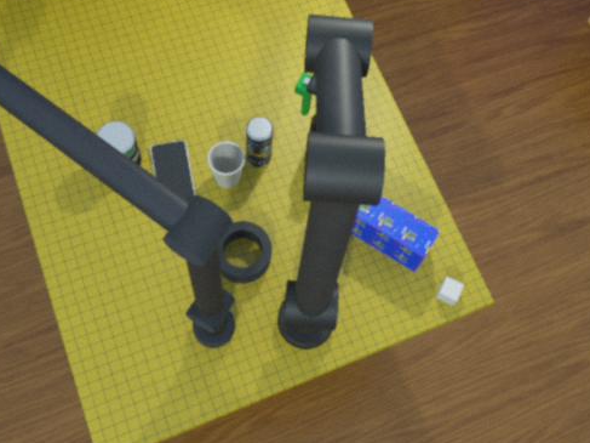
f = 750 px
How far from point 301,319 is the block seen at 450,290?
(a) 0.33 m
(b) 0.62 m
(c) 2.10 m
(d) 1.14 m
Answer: (a)
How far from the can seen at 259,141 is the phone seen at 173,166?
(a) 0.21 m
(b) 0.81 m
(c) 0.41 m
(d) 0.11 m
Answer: (a)
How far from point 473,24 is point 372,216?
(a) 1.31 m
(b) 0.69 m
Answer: (a)
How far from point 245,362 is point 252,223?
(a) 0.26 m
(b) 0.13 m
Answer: (a)
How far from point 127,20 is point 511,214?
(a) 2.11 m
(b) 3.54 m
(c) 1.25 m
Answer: (c)
